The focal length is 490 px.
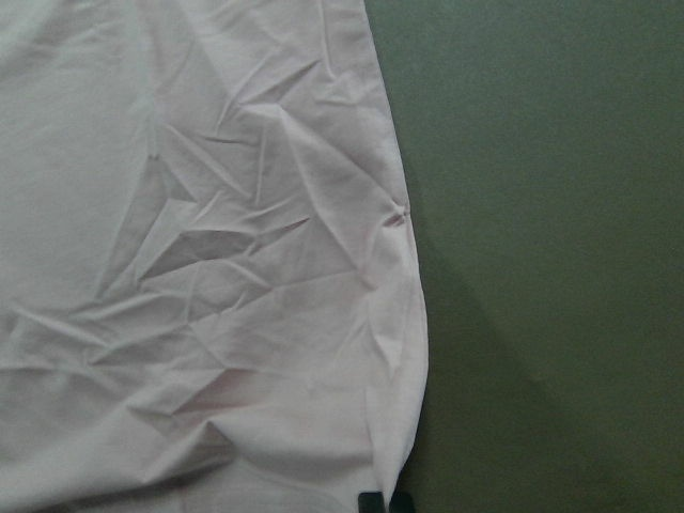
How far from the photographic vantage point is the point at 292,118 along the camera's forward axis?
22.6 centimetres

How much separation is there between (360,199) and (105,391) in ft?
0.49

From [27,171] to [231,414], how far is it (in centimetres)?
15.9

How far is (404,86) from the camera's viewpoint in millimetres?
220

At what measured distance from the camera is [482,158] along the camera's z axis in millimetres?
212

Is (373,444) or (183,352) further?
(183,352)

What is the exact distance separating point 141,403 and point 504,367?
0.536 ft

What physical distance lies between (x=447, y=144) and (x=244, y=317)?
11.8 cm

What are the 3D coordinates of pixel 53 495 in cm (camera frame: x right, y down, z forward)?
(-13.5, 11.2, 22.9)

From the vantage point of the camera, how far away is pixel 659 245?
0.651ft

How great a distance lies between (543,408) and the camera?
0.20m

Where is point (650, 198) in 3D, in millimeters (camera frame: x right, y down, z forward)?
(125, -23, 200)

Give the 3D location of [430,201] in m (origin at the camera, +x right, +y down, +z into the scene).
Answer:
(0.038, -0.023, 0.215)

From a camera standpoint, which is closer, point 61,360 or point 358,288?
point 358,288

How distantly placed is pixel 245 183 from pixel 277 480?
133mm

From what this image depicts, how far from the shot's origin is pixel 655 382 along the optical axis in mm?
195

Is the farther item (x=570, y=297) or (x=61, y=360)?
(x=61, y=360)

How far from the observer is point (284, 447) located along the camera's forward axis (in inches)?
8.37

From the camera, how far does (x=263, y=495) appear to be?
21.8 centimetres

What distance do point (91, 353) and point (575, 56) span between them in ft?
0.84

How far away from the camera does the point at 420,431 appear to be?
20.9cm
